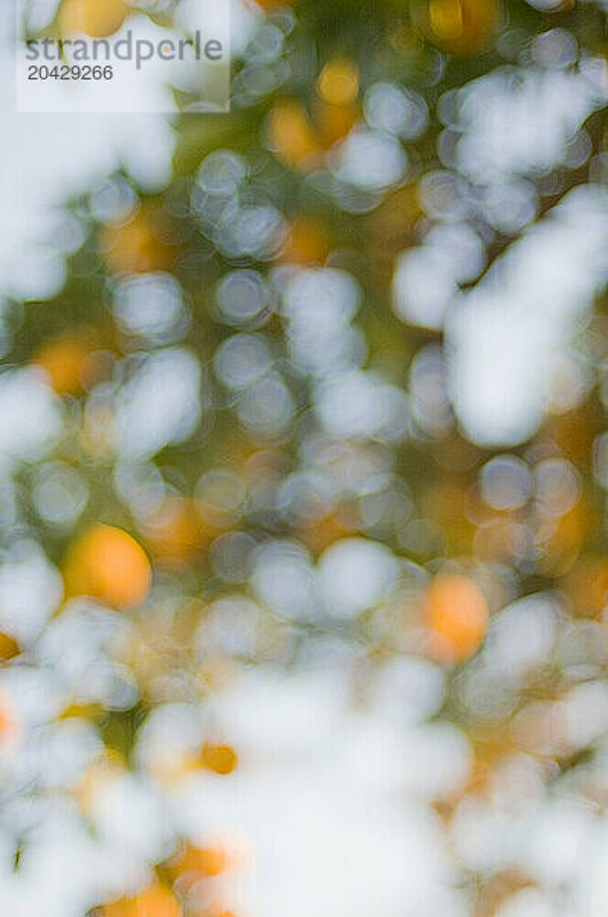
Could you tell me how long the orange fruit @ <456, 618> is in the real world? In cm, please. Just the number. 7.0
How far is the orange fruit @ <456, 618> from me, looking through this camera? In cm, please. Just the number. 133.1
